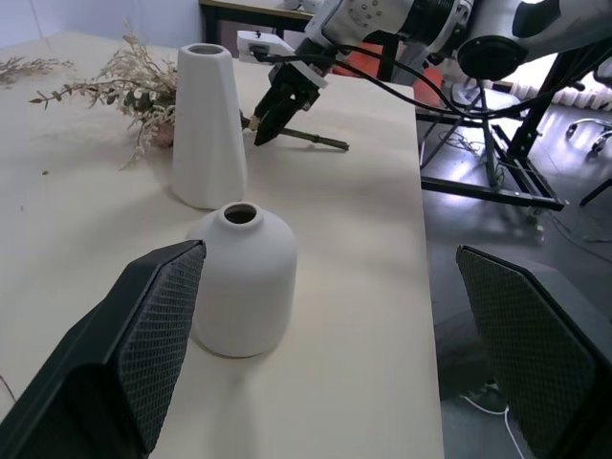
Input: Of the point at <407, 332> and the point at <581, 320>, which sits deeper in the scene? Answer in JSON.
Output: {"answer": "point at <407, 332>"}
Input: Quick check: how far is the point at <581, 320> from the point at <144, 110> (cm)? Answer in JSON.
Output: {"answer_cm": 43.1}
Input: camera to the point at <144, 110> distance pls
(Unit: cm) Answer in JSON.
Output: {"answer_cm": 40.4}
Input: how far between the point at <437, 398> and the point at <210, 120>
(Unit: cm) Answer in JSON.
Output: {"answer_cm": 26.2}
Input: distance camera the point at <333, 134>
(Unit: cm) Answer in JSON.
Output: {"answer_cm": 52.0}
